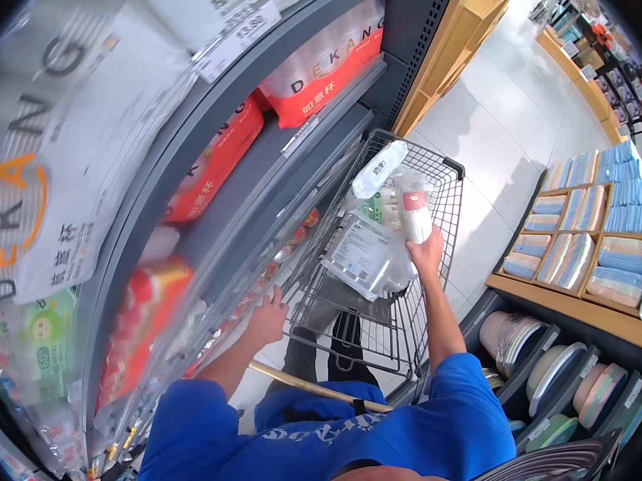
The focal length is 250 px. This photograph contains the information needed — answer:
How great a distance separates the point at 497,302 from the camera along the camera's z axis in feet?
4.155

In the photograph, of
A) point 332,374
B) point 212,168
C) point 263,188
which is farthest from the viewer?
point 332,374

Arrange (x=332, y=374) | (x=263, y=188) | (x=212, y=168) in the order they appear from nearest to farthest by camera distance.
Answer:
(x=212, y=168)
(x=263, y=188)
(x=332, y=374)

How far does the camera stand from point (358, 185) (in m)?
0.755

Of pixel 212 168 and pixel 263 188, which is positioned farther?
pixel 263 188

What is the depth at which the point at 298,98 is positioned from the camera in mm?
373

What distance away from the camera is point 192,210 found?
0.455 metres

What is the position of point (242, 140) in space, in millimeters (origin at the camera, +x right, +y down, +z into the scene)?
(-155, -202, 447)

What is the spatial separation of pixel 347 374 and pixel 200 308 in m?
0.620

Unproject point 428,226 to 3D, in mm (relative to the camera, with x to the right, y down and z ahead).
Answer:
(293, -40, 634)

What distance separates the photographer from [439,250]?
62.5 centimetres

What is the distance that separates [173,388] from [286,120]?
1.843ft

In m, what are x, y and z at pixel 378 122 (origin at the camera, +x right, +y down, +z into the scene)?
(0.218, -0.443, 0.837)

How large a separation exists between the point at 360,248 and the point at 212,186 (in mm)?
575

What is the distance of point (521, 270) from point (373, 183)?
128.6 centimetres

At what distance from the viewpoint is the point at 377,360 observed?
1.135m

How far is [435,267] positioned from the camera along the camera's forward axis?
608mm

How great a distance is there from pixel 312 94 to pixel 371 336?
3.777 ft

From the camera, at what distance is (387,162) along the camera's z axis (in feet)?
2.535

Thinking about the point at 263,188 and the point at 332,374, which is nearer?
the point at 263,188

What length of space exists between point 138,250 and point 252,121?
32.5 cm

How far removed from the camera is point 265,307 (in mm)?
624
